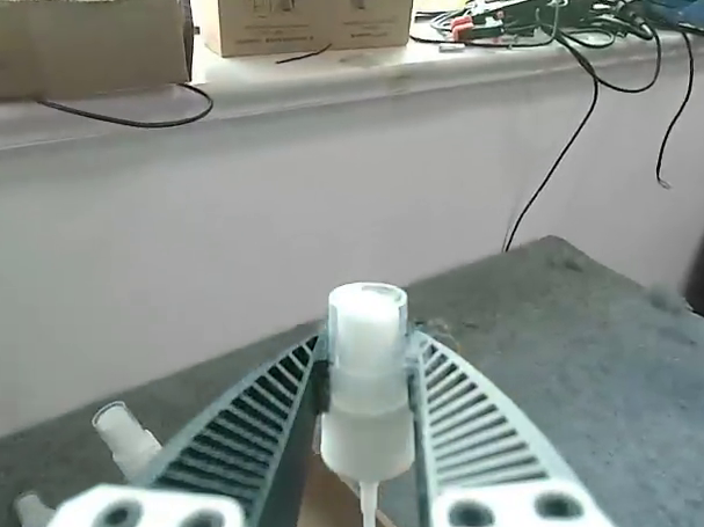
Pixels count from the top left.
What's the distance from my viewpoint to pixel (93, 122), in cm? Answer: 32.8 cm
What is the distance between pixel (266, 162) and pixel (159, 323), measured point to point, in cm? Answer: 16.8 cm
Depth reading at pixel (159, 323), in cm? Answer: 45.7 cm
